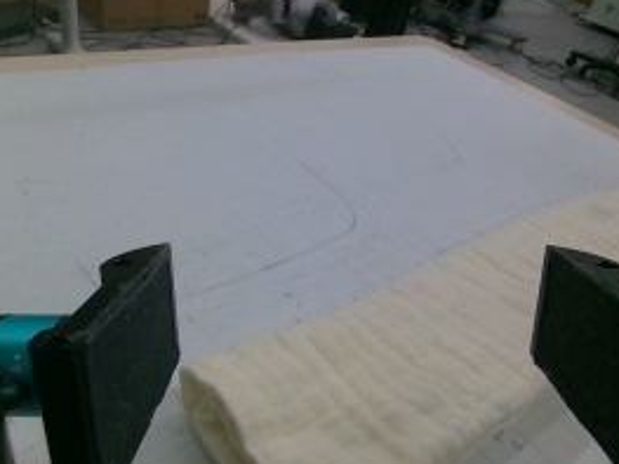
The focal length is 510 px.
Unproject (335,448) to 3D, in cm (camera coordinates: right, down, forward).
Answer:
(0.8, 6.3, 14.5)

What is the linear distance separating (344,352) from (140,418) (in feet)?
0.352

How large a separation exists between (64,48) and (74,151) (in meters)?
1.793

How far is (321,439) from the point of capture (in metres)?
0.147

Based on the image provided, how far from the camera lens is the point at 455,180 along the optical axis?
34.3cm

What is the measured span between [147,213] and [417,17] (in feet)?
11.420

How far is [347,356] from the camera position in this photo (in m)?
0.177

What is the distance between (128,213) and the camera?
0.802ft

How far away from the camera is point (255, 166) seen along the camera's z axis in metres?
0.302

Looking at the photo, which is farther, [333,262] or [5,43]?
[5,43]

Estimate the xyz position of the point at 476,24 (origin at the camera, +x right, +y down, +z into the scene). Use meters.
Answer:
(1.087, -1.345, 3.369)

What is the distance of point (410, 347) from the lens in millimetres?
186

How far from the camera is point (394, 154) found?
35.3 centimetres

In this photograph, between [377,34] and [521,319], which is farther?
[377,34]

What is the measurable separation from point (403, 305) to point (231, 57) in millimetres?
307

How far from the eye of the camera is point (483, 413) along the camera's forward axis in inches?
6.45

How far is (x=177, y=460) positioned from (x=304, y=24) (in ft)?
8.146

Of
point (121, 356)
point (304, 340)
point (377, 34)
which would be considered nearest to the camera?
point (121, 356)

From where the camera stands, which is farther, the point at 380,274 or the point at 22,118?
the point at 22,118

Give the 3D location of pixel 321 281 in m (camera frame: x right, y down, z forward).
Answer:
(0.005, 0.023, 0.234)

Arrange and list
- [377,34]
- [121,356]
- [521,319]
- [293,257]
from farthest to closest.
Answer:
1. [377,34]
2. [293,257]
3. [521,319]
4. [121,356]

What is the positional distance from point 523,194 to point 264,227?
191mm

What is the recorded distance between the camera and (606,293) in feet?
0.263
